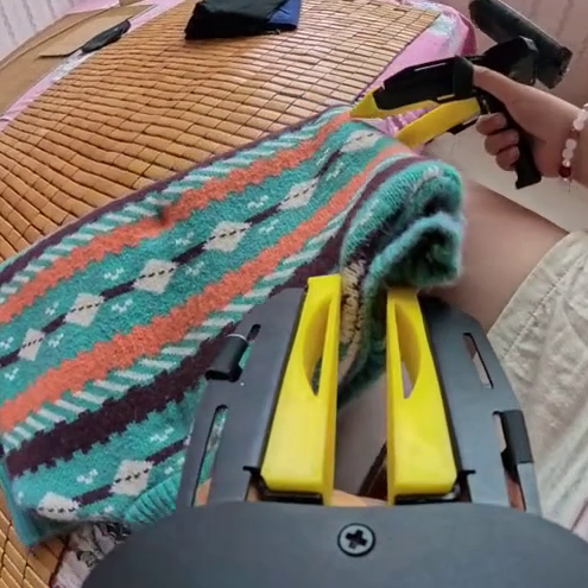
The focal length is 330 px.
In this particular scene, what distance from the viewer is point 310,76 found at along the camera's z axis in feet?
1.821

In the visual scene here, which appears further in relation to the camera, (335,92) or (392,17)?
(392,17)

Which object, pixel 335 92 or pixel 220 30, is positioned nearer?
pixel 335 92

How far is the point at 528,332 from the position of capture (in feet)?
0.634

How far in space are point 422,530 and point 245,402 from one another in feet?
0.161

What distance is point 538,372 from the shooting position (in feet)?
0.591

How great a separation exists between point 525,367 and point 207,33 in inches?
37.62

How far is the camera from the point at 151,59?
27.18 inches

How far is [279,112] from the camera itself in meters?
0.508

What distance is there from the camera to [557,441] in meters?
0.156

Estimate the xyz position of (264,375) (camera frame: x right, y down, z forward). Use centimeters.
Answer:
(-0.8, 2.1, 8.5)

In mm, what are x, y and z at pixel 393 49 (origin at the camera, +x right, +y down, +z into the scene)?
(194, -542, 592)

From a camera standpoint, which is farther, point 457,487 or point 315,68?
point 315,68

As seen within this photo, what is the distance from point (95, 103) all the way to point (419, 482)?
2.880 feet

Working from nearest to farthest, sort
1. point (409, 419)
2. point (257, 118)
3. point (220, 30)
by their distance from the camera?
1. point (409, 419)
2. point (257, 118)
3. point (220, 30)

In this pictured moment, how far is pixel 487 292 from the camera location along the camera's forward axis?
0.229 meters

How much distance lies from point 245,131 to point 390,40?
45.1 centimetres

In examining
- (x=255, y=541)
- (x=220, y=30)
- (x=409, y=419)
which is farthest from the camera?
(x=220, y=30)

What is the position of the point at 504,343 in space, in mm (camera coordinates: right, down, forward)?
(147, 37, 203)

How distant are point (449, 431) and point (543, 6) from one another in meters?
1.830

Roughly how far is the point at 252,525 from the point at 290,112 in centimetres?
56.7

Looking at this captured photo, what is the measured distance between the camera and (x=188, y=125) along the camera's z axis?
52.3 centimetres

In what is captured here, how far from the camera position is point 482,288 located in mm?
234
